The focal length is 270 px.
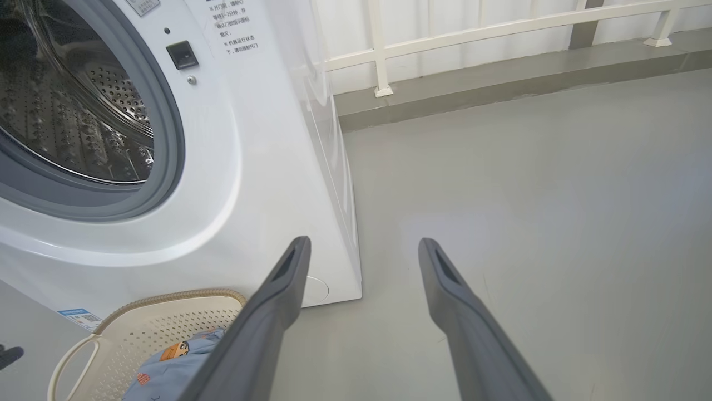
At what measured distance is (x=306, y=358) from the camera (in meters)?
0.454

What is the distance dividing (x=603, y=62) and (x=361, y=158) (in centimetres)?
93.2

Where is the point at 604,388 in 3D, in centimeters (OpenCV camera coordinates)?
(33.0, 24.9, 34.3)

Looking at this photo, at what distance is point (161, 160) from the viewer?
0.307 metres

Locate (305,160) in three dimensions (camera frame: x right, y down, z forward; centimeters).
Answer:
(-5.2, -4.2, 29.9)

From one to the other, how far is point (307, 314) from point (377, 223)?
0.253 metres

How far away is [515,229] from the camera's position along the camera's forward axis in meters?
0.561

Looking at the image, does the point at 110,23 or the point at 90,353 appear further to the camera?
the point at 90,353

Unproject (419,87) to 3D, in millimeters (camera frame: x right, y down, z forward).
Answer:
(253, -433, 1070)

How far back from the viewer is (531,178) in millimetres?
661

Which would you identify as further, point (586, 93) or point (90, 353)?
point (586, 93)

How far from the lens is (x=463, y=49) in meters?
1.082

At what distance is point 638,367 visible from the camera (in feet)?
1.147

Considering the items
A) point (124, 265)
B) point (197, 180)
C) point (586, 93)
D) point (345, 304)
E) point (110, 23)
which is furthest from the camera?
point (586, 93)

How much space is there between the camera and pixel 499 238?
55.2 cm

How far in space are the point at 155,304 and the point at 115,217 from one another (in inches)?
7.00

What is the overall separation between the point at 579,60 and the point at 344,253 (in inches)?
46.47

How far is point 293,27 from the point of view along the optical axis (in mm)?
292

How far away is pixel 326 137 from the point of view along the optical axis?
38.8 centimetres

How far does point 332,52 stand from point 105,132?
731 millimetres

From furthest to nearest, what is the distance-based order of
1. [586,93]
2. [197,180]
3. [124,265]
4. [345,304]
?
[586,93], [345,304], [124,265], [197,180]

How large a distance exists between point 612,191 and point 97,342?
1.004 meters

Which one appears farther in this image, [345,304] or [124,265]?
[345,304]
